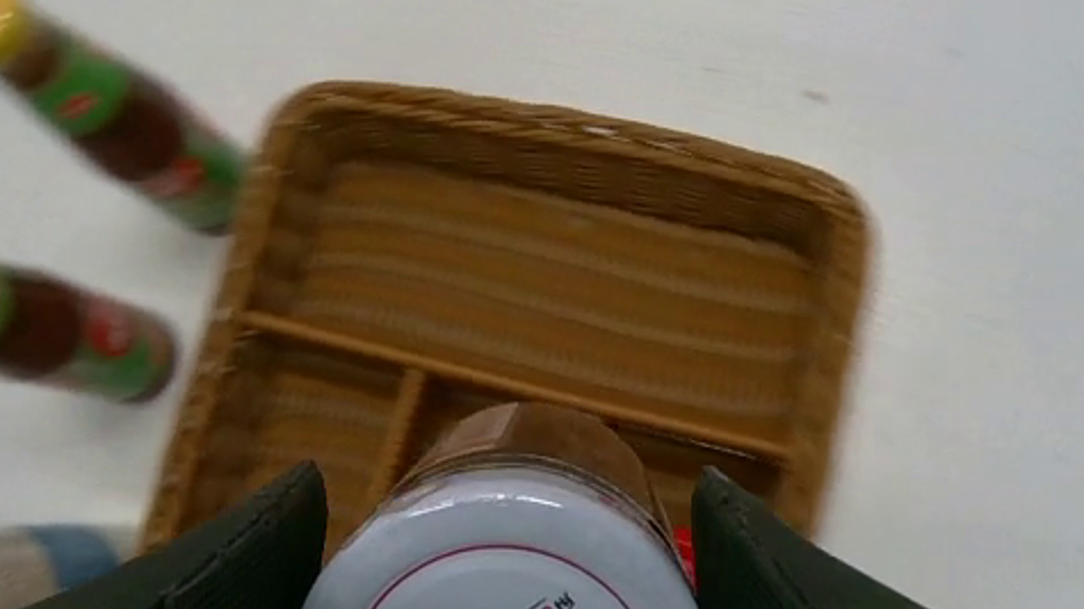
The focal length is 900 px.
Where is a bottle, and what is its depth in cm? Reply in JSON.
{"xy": [106, 106], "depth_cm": 36.3}
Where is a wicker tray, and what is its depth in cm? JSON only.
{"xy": [446, 254], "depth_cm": 46.8}
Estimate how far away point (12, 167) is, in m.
0.515
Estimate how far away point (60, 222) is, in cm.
50.6
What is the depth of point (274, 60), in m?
0.504
